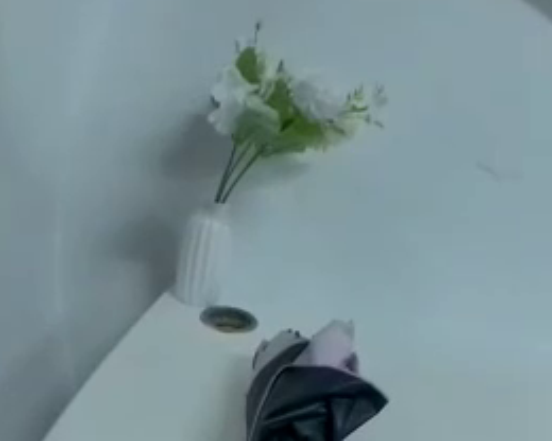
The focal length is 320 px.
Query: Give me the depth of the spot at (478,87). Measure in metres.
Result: Somewhere near 0.408 m.
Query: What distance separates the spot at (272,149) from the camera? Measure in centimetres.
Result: About 32.9 cm from the camera.
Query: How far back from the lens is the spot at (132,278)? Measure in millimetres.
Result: Roughly 462 mm from the viewpoint.
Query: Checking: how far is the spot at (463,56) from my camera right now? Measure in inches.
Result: It's roughly 15.9 in from the lens.
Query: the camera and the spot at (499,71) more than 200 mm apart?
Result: yes
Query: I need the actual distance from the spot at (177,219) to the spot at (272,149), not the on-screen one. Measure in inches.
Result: Looks like 7.4 in.
